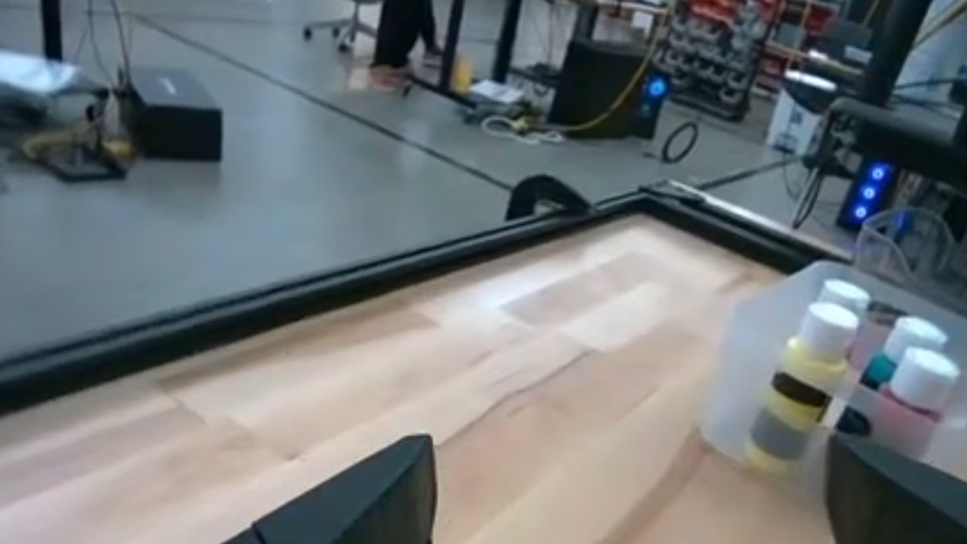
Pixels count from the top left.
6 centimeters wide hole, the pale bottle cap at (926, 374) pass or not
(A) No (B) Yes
(B)
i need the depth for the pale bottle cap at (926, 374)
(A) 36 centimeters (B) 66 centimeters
(A)
